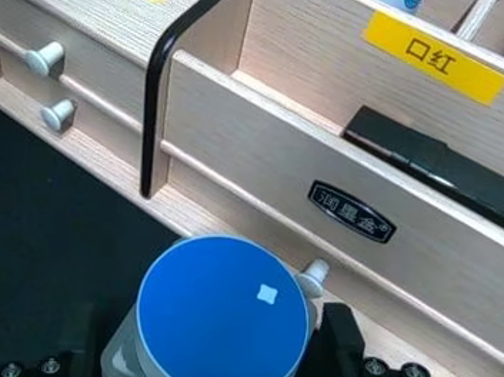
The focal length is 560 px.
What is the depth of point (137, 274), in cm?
23.7
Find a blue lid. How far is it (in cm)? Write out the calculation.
Position in the image: (222, 307)
Edge pixels: (162, 370), (282, 266)
Size in the image = √((282 − 162)² + (370 − 266)²) = 159 px
Physical size ≈ 5.1 cm
Depth = focal length × physical size / size in the image = 560 × 5.1 / 159 = 18.0 cm
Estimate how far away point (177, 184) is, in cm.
25.6
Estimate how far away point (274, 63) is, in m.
0.24
